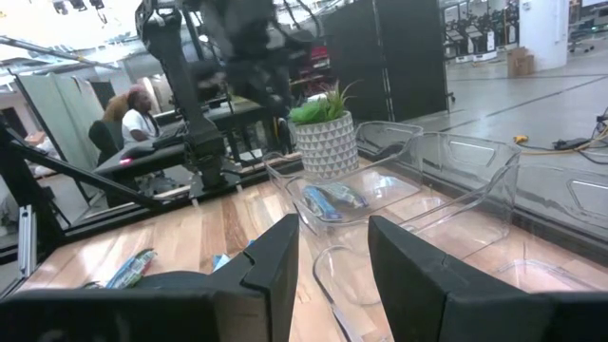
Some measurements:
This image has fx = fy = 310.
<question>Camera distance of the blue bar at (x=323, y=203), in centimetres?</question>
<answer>I'd estimate 53.6 centimeters.</answer>
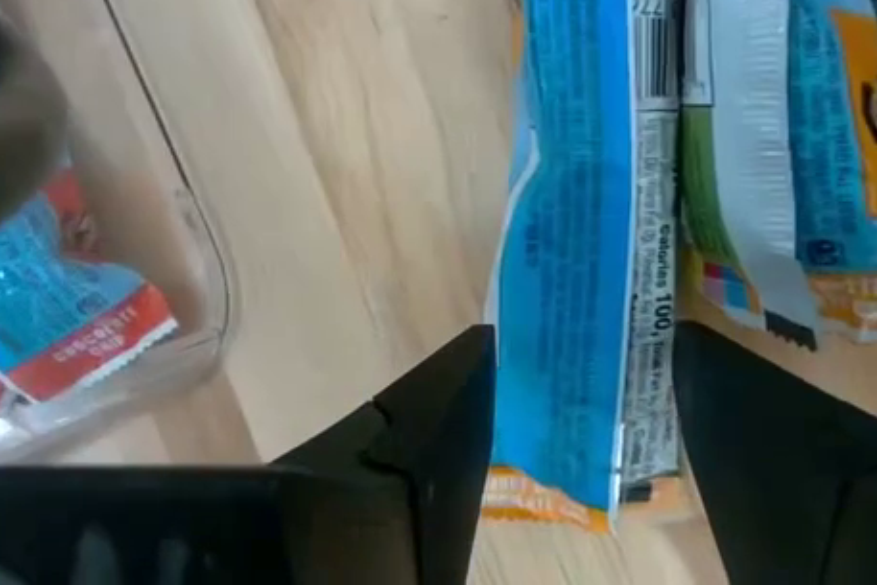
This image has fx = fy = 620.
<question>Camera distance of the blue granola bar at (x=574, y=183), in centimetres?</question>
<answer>I'd estimate 10.1 centimeters.</answer>
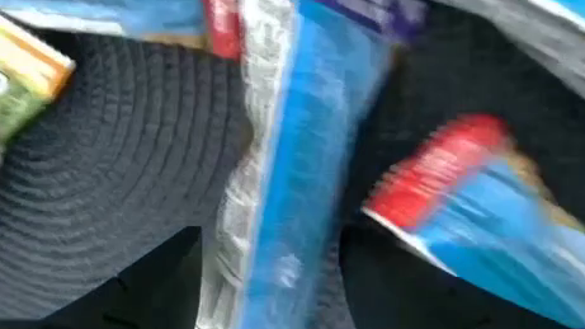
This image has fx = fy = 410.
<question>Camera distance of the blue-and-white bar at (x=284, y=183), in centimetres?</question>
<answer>I'd estimate 9.7 centimeters.</answer>
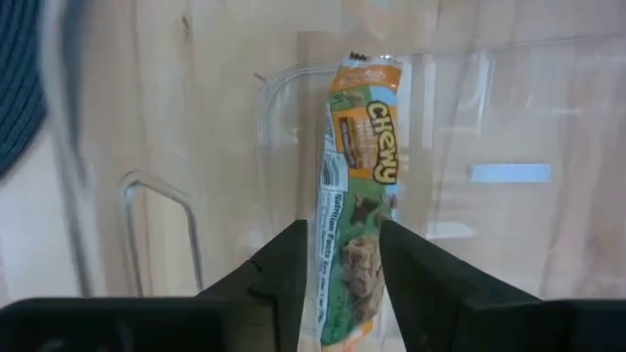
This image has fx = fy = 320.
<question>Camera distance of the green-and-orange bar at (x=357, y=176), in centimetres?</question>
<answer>I'd estimate 14.6 centimeters.</answer>
